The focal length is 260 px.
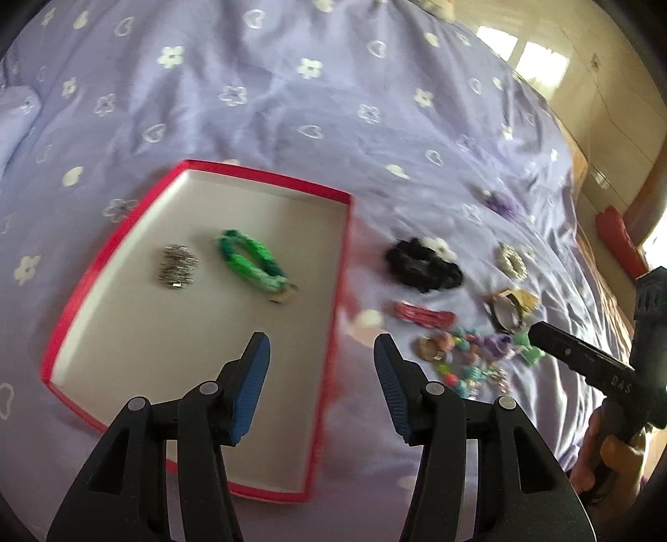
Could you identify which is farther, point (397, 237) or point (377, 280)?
point (397, 237)

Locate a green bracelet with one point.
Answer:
(249, 260)

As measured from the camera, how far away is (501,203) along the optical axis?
0.389 meters

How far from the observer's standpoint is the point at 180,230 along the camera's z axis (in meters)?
0.230

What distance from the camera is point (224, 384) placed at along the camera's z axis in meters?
0.078

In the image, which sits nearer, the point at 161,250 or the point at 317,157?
the point at 161,250

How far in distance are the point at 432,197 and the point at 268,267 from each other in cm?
26.7

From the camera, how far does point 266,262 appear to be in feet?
0.721

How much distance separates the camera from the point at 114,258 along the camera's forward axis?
0.589 ft

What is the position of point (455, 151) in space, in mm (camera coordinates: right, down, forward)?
(288, -266, 457)

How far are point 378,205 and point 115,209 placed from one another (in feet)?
1.039

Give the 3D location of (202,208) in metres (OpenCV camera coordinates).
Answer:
(-0.129, -0.072, 0.253)

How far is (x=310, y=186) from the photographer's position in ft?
0.905

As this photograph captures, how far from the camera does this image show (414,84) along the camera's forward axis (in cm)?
39.2

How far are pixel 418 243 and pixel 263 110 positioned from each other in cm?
31.3

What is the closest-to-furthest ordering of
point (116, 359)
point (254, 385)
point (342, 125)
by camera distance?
1. point (254, 385)
2. point (116, 359)
3. point (342, 125)

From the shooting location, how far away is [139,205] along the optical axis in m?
0.203

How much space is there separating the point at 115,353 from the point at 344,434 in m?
0.183

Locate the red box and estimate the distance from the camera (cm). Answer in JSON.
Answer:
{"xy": [342, 259], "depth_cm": 22.3}
